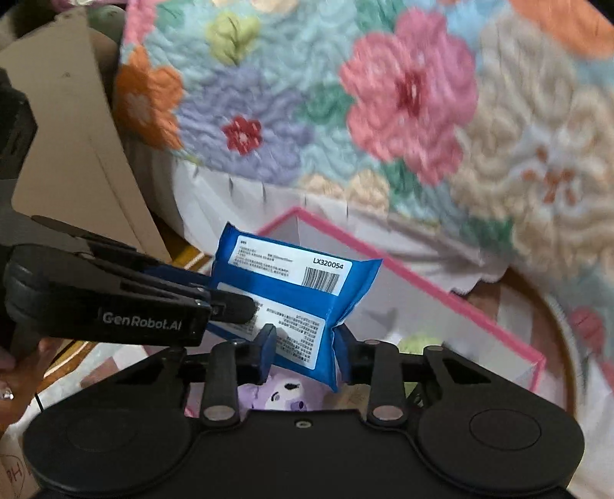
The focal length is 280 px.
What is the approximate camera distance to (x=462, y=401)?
0.184ft

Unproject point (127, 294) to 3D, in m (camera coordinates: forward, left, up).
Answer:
(0.084, 0.059, -0.010)

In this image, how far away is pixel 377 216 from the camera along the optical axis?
0.289m

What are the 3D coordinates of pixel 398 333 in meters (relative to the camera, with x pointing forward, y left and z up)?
(0.297, -0.105, -0.074)

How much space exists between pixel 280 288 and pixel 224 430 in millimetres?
109

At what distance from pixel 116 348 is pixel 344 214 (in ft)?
1.094

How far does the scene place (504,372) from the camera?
194 millimetres

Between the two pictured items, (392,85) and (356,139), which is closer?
(392,85)

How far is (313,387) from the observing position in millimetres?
248

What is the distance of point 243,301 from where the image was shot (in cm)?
16.2

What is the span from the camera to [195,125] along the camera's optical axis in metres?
0.286

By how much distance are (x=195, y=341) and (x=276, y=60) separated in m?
0.260

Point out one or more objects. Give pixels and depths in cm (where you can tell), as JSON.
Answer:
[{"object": "purple plush toy", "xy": [276, 395], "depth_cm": 23.6}, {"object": "beige panel", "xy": [68, 133]}, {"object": "pack", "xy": [291, 292], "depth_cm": 15.4}, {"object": "pink-rimmed box", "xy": [422, 284], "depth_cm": 22.7}]

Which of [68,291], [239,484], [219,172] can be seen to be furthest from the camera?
[219,172]

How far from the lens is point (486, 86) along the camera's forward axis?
11.7cm

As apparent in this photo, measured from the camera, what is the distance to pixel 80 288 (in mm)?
69

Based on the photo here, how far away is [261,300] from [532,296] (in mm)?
241

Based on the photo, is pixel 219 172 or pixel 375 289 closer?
pixel 375 289
